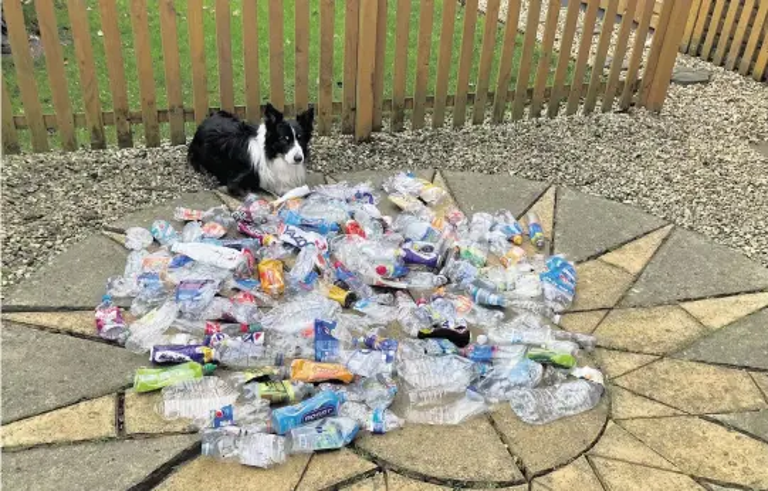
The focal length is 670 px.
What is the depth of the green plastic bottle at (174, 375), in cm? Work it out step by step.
Opposite edges: (133, 380), (215, 370)
Real span ≈ 38.6 cm
Apparent span = sqrt((215 - 133)^2 + (380 - 370)^2) = 83 px
Depth = focal length * real span / apparent span = 670 * 38.6 / 83 = 311.6 cm
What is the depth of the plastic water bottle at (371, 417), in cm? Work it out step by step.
Opposite edges: (338, 409), (403, 425)
Real span ≈ 30.0 cm
Apparent span = sqrt((403 - 338)^2 + (425 - 409)^2) = 67 px
Depth = focal length * real span / apparent span = 670 * 30.0 / 67 = 300.0 cm
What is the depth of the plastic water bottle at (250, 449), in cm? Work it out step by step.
Opposite edges: (201, 438), (287, 455)
Real span ≈ 37.0 cm
Apparent span = sqrt((287 - 201)^2 + (455 - 438)^2) = 88 px
Depth = focal length * real span / apparent span = 670 * 37.0 / 88 = 281.7 cm
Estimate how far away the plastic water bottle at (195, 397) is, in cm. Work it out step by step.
Opposite edges: (162, 411), (238, 391)
Real span ≈ 36.0 cm
Apparent span = sqrt((238 - 162)^2 + (411 - 391)^2) = 79 px
Depth = focal length * real span / apparent span = 670 * 36.0 / 79 = 305.3 cm
